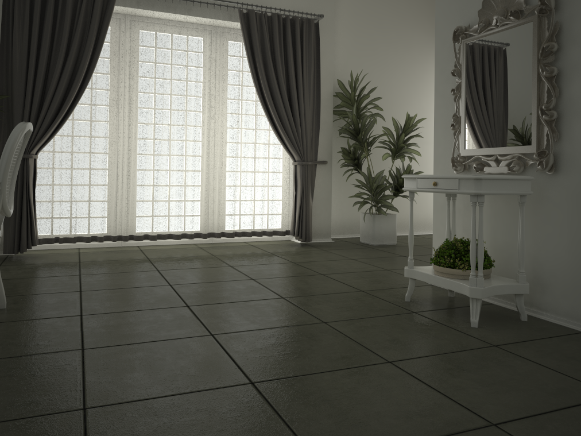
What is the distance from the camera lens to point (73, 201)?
4.97 m

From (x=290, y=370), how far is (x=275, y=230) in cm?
379

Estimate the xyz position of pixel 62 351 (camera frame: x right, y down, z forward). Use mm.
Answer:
(-997, 582, 2286)

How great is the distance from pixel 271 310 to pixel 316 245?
2.83 meters

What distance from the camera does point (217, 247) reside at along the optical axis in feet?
18.2

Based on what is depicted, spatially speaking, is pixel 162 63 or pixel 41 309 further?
pixel 162 63

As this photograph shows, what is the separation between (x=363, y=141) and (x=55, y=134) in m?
3.26

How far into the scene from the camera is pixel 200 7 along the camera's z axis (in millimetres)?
5272

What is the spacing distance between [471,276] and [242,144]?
11.2 ft

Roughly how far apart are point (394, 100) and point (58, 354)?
554cm

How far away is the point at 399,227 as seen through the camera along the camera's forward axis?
22.7 ft

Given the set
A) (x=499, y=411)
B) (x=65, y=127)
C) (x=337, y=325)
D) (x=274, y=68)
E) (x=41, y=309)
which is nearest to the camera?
(x=499, y=411)

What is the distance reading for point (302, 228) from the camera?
5649mm

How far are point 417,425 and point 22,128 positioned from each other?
2.31 m

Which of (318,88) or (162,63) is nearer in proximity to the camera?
(162,63)

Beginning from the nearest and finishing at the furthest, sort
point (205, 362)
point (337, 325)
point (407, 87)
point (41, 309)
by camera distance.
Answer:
point (205, 362), point (337, 325), point (41, 309), point (407, 87)

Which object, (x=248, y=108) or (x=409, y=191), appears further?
(x=248, y=108)

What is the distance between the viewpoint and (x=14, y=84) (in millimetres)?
4519

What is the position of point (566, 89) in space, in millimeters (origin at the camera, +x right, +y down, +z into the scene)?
(1508, -701, 2713)

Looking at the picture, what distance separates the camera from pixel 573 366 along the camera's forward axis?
7.20ft

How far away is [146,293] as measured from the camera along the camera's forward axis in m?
3.40

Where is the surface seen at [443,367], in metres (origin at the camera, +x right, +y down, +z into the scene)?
(0.63, 0.62, 2.16)

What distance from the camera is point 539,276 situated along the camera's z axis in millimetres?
2950
